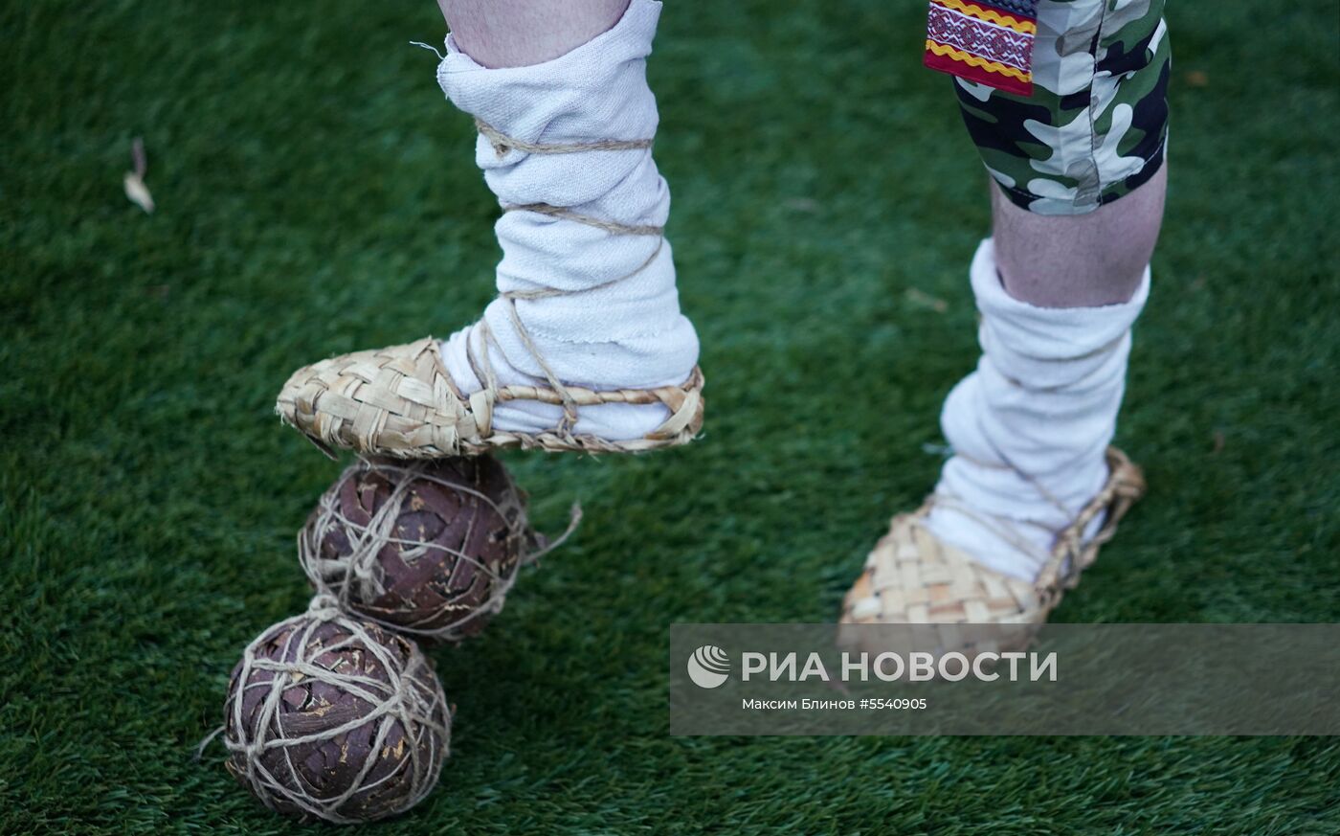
Check: the woven bast shoe at (452, 418) nearer than 2 metres to camera? Reply YES or NO. YES.
Check: the brown ball wrapped with twine at (421, 544) nearer than 2.2 metres to camera? Reply YES or NO. YES.
Check: the white cloth foot wrapping at (1029, 423) nearer than 2 metres to camera? Reply YES or NO. YES.
Check: the surface at (993, 635) nearer than 1.1 metres to camera? Reply YES or NO. NO.
Check: the surface at (1013, 402) nearer than 0.68 metres to camera? Reply YES or NO. NO.
Check: the surface at (1113, 215) nearer than 0.6 metres to camera? Reply YES or NO. NO.
